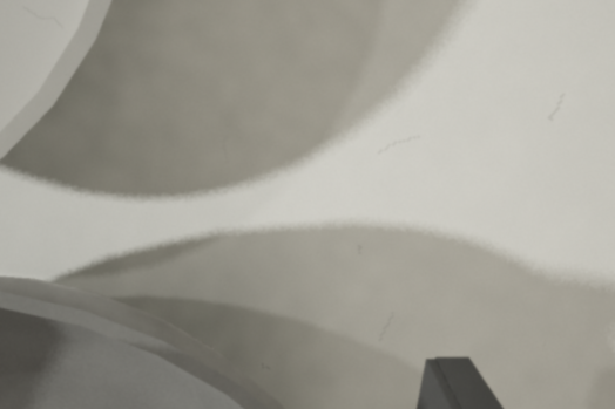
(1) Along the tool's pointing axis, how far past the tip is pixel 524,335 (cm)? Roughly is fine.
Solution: 5 cm
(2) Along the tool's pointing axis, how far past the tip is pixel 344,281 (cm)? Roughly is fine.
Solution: 5 cm
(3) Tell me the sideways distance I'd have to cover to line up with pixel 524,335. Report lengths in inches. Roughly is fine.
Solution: right by 3 in
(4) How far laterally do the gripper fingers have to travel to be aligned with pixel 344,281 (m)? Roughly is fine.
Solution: right by 0.04 m
